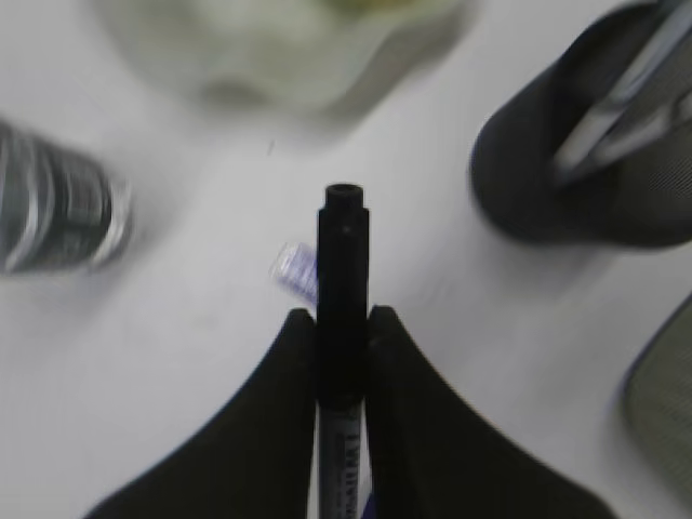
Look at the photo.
### For this image, determine the depth of the black pen at (x=343, y=271). Measure in inches. Just the number.
4.0

### how far away is point (x=117, y=83) from the camera in this shot
Measure in inches. Just the number.
11.2

### distance camera point (x=487, y=436)
Measure in inches. Just the number.
2.8

